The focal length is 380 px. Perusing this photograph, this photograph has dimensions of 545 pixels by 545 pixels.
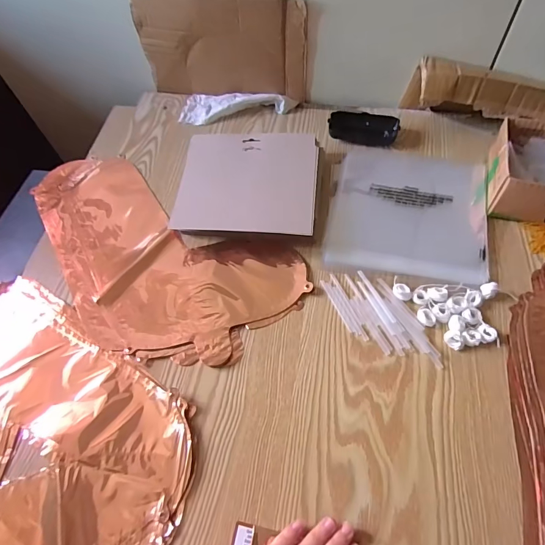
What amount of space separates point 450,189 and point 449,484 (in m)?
0.38

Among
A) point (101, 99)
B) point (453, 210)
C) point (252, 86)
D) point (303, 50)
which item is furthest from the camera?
point (101, 99)

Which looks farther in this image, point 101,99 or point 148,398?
point 101,99

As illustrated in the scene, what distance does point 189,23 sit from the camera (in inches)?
23.97

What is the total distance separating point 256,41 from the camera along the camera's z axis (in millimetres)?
617

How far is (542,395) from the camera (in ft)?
1.33

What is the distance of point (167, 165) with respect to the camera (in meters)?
0.64

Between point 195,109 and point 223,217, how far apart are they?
0.852 feet

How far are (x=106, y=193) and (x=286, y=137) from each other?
300 mm

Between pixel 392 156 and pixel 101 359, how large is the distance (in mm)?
514

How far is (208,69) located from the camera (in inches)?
26.76

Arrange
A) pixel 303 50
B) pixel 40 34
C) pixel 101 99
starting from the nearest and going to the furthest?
1. pixel 303 50
2. pixel 40 34
3. pixel 101 99

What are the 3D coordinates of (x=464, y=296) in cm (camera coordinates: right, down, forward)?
(23.5, 2.9, 46.2)

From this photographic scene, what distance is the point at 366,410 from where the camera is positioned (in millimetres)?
413

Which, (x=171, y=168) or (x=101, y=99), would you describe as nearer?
(x=171, y=168)

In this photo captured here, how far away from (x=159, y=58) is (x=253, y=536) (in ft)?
2.39

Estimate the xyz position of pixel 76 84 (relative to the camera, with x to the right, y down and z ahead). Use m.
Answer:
(-0.532, -0.511, 1.027)

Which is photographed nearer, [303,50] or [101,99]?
[303,50]

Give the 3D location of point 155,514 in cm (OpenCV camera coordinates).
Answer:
(-11.5, 23.7, 37.2)

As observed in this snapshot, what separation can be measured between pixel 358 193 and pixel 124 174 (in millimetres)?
384

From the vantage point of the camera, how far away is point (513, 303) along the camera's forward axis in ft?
1.49

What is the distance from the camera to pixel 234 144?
1.931 ft

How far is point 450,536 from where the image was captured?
0.35m
